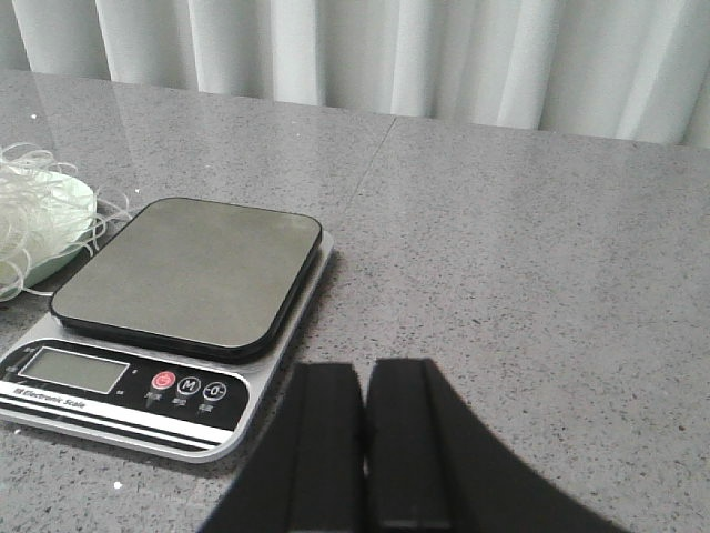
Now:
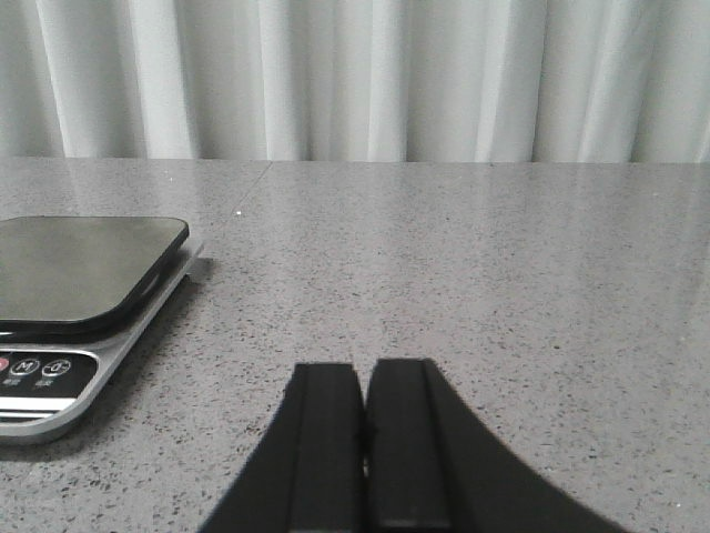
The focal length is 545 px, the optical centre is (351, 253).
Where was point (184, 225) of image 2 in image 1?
[319, 229]
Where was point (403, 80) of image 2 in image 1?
[551, 41]
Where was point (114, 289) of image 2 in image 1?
[261, 310]
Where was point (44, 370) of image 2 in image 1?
[205, 392]
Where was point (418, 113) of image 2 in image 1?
[562, 78]
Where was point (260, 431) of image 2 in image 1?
hidden
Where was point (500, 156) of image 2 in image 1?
[647, 134]
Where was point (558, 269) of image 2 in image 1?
[695, 317]
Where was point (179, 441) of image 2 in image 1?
hidden
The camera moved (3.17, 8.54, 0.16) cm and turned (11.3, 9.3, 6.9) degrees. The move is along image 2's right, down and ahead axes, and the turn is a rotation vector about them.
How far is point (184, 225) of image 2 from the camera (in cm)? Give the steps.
Same point in image 1: (319, 229)
Lens distortion: small
Without the rotation = (319, 229) rotated by (-11.3, -9.3, -6.9) degrees = (231, 348)
Shift in y = 348 - 225 = 123 px
Pixels from centre = 348 - 253 = 95 px
Depth = (focal length · move down - pixels from centre · move ahead) / shift = (545 · 8.54 - 95 · 0.16) / 123 = (4654.3 - 15.2) / 123 = 4639.1 / 123 = 37.7 cm
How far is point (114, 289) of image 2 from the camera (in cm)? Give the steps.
Same point in image 1: (261, 310)
Lens distortion: small
Without the rotation = (261, 310) rotated by (-11.3, -9.3, -6.9) degrees = (176, 444)
Shift in y = 444 - 289 = 155 px
Pixels from centre = 444 - 253 = 191 px
Depth = (focal length · move down - pixels from centre · move ahead) / shift = (545 · 8.54 - 191 · 0.16) / 155 = (4654.3 - 30.56) / 155 = 4623.74 / 155 = 29.8 cm
